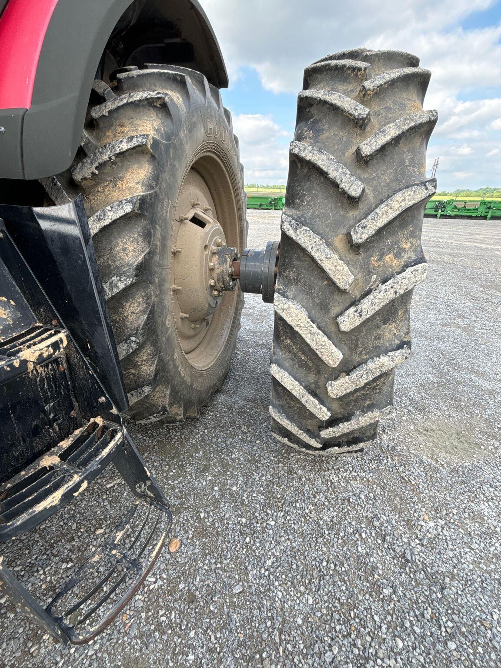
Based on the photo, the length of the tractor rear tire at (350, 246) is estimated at 166 cm.
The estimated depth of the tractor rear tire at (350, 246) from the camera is 172 cm.
